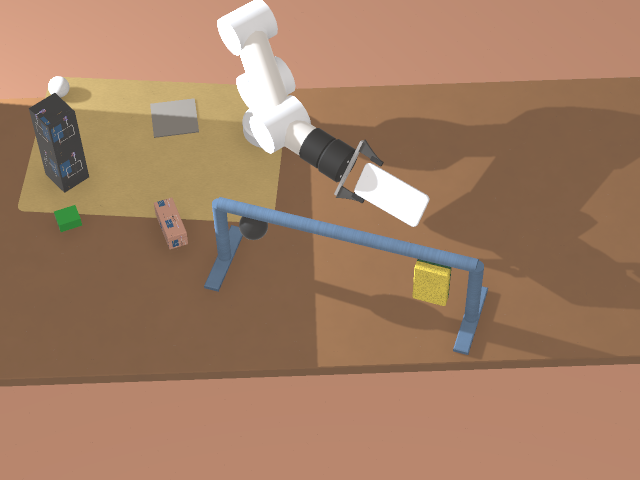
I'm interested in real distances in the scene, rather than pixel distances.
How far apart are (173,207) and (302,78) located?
1.26 metres

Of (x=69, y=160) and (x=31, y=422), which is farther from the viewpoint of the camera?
(x=31, y=422)

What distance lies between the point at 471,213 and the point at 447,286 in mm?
309

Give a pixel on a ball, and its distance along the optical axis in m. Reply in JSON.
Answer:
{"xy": [252, 228], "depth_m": 2.845}

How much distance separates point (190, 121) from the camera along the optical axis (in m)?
3.22

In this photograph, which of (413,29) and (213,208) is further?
(413,29)

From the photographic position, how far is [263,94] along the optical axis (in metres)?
2.94

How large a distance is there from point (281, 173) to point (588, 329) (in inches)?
28.53

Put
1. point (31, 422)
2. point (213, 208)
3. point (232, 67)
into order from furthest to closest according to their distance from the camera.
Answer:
1. point (232, 67)
2. point (31, 422)
3. point (213, 208)

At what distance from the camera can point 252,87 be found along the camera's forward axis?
9.742 feet

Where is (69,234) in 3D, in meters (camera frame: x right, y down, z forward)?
(-0.514, -0.011, 3.043)

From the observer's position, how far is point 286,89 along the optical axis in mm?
3075

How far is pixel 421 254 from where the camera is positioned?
9.058 ft

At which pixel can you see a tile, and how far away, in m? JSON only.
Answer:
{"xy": [174, 118], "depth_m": 3.226}

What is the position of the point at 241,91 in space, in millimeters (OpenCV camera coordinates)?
(-164, -310, 3096)

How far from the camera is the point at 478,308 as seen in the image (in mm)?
2850

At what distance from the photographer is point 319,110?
3238 mm

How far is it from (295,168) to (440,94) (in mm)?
379

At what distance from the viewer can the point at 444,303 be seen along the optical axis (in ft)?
9.31
